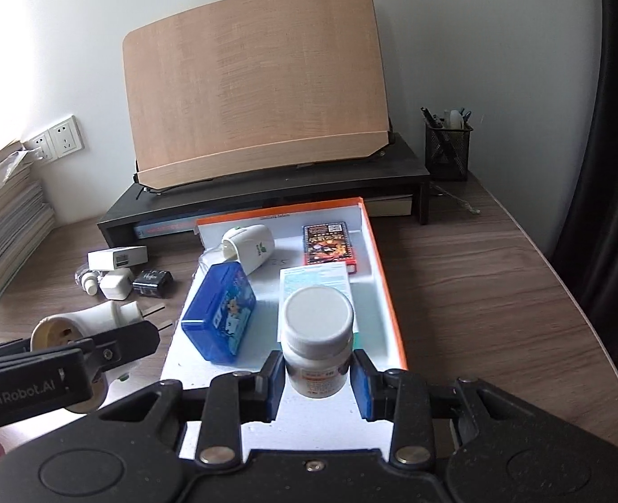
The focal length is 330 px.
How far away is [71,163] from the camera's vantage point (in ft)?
1.976

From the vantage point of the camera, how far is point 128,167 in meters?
0.617

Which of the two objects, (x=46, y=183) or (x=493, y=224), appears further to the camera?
(x=46, y=183)

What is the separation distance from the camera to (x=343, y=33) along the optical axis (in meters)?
0.393

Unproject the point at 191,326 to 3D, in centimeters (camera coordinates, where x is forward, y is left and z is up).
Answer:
(26.9, 10.1, -6.3)

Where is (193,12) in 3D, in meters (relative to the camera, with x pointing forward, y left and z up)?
(0.384, 0.172, 0.360)

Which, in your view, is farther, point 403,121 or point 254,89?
point 403,121

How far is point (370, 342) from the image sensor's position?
29.5cm

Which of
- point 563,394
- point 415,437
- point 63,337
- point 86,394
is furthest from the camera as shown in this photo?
point 563,394

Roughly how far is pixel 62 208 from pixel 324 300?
83.4cm

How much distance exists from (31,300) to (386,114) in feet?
2.180

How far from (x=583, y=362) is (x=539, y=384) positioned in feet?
0.207

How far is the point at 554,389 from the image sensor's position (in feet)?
0.712

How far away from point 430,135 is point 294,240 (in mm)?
308

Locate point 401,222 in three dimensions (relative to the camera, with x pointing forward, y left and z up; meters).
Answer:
(0.454, -0.128, 0.042)

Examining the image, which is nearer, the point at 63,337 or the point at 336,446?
the point at 63,337

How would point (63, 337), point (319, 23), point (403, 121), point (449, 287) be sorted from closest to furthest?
1. point (63, 337)
2. point (449, 287)
3. point (319, 23)
4. point (403, 121)

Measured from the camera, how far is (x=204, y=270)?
0.421 m

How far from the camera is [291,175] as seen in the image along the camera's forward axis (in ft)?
1.457

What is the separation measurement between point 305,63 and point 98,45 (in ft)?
1.418

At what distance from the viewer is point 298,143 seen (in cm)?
44.2

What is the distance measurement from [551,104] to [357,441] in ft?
2.327

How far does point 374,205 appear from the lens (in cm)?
45.3
